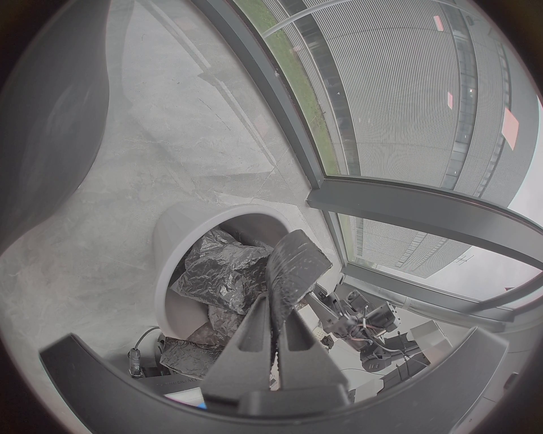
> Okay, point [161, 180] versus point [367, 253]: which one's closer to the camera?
point [161, 180]
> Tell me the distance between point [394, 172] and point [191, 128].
about 71.9 cm
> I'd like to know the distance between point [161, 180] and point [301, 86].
about 51.7 cm
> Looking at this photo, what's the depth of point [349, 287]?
about 173.6 cm
